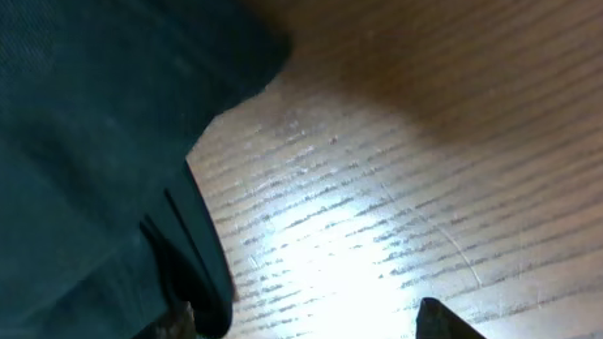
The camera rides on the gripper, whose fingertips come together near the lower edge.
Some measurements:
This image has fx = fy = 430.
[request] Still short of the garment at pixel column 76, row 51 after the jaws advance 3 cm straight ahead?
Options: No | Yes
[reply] Yes
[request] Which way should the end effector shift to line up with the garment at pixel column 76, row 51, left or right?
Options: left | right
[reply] left
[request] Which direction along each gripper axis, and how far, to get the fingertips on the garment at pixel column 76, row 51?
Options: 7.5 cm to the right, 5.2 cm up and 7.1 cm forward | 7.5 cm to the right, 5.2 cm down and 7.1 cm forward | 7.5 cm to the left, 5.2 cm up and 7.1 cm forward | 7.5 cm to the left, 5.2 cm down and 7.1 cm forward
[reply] 7.5 cm to the left, 5.2 cm up and 7.1 cm forward
